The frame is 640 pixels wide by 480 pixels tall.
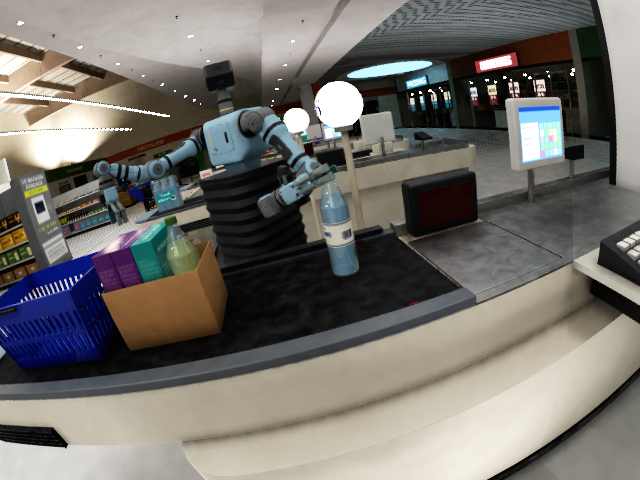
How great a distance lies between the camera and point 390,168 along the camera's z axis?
2.817m

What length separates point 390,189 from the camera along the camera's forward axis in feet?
9.624

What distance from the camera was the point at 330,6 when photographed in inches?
163.43

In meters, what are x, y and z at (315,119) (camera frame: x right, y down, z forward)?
(-0.200, -5.360, 13.660)

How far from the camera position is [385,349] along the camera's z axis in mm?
664

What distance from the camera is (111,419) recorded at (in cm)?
61.2

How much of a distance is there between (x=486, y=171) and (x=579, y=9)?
211.43 inches

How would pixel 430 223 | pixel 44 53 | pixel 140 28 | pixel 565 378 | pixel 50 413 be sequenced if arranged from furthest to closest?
pixel 44 53
pixel 140 28
pixel 430 223
pixel 565 378
pixel 50 413

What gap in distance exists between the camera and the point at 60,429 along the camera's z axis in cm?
60.1

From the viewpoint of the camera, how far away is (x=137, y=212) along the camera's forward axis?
386.53 inches

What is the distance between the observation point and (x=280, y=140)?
3.678 feet

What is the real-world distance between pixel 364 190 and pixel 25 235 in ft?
21.817

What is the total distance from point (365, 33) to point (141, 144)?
1840.1cm

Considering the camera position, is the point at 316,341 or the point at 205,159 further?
the point at 205,159

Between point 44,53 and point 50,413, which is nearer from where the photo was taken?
point 50,413

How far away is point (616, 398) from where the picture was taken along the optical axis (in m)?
0.933

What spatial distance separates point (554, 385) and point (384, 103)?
75.299 feet

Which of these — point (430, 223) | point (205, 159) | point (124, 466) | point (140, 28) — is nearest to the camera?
point (430, 223)

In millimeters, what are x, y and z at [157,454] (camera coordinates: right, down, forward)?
(-844, 1114, 1266)

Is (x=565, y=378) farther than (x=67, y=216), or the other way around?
(x=67, y=216)

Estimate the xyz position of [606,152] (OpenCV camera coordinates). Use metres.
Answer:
(6.945, -2.121, 5.421)

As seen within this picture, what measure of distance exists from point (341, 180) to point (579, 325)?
2272 mm

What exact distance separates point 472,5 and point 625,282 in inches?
299.99
